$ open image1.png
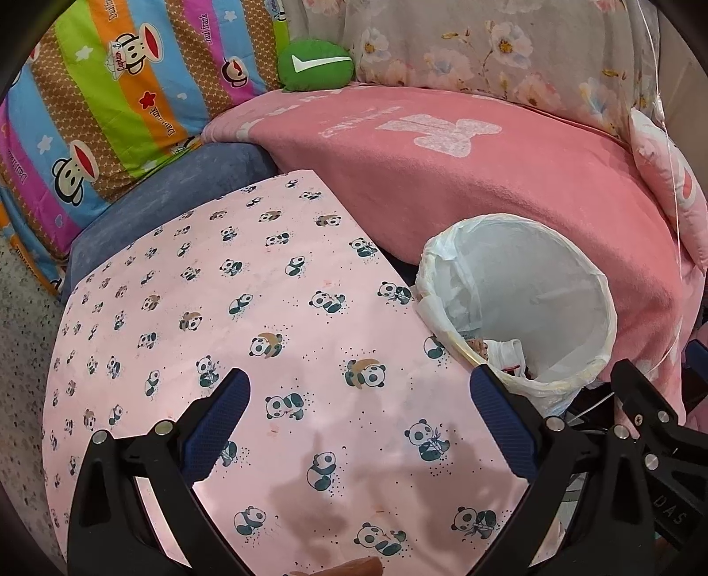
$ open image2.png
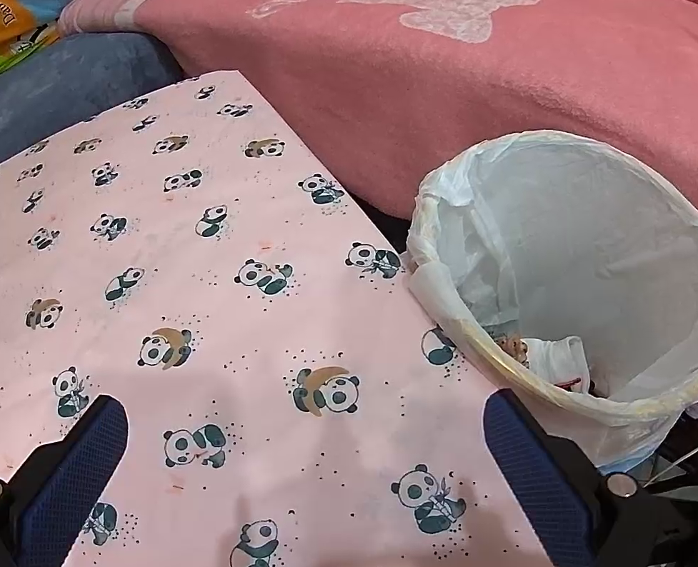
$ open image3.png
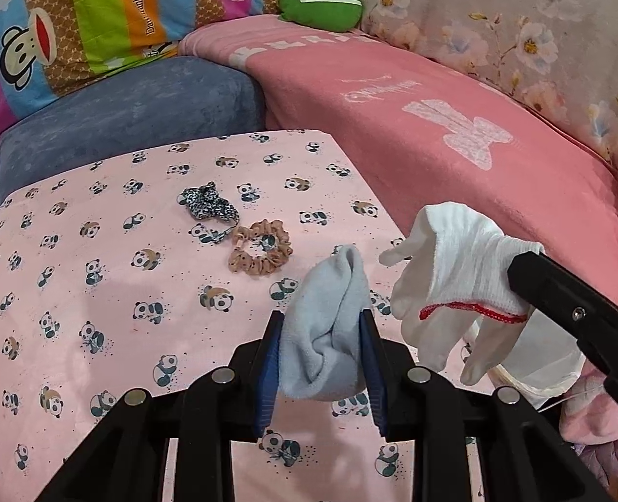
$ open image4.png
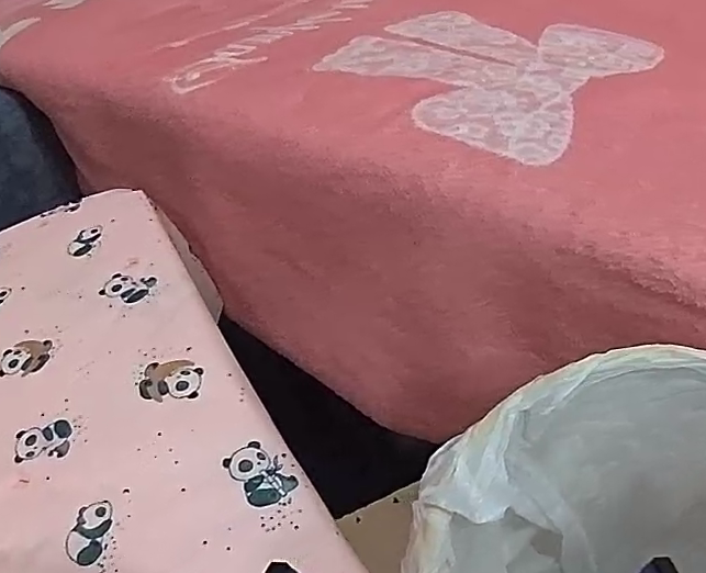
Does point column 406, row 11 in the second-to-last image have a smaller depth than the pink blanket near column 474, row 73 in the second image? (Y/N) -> N
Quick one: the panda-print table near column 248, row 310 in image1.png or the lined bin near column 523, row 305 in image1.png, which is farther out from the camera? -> the lined bin
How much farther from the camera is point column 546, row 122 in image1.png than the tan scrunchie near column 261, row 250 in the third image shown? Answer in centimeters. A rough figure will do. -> 21 centimeters
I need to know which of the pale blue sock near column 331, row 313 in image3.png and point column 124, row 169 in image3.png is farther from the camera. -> point column 124, row 169 in image3.png
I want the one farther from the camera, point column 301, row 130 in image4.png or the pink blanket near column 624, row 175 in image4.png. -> point column 301, row 130 in image4.png
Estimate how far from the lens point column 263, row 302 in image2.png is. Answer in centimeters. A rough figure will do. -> 26 centimeters
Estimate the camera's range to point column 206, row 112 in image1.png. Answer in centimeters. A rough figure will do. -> 78 centimeters
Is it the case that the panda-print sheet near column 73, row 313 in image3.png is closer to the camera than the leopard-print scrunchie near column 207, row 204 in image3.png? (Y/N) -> Y
